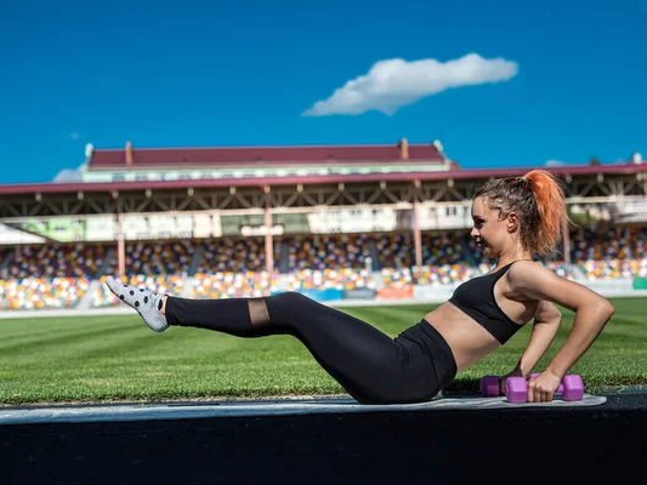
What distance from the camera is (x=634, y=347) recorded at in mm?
8125

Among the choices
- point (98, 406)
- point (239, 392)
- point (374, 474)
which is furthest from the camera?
point (239, 392)

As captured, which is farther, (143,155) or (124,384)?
(143,155)

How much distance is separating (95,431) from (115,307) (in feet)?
93.5

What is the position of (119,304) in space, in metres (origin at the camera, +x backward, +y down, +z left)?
(-31.09, 2.86, 9.34)

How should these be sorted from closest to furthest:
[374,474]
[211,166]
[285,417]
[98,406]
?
[374,474]
[285,417]
[98,406]
[211,166]

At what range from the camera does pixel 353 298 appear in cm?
2913

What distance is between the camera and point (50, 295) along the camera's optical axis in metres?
31.6

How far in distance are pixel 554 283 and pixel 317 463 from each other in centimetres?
143

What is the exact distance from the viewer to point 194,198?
33040mm

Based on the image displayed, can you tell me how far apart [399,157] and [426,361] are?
60.8 metres

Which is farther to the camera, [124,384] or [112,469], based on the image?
[124,384]

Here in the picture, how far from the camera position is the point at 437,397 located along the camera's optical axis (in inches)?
151

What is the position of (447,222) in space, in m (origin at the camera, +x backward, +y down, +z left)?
(-33.09, -0.98, -6.05)

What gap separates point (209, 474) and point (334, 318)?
47.2 inches

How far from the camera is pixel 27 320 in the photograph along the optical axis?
22171 mm

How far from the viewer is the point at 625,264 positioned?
106 feet

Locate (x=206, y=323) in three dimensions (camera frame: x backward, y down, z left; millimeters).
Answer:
(-3256, 387, 559)

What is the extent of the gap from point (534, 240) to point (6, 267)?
3435cm

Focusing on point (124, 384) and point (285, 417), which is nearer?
point (285, 417)

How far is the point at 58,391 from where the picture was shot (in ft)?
17.6

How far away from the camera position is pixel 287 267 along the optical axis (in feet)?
110

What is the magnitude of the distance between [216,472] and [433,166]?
60586mm
